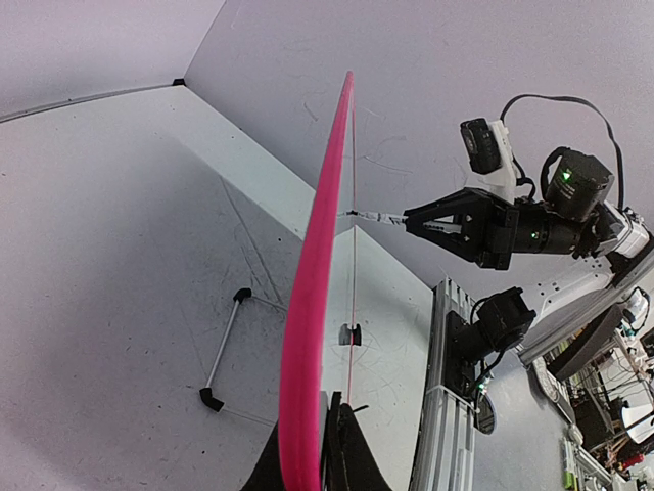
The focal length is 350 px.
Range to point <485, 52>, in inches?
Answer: 20.3 in
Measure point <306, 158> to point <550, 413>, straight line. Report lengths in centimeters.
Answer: 84.7 cm
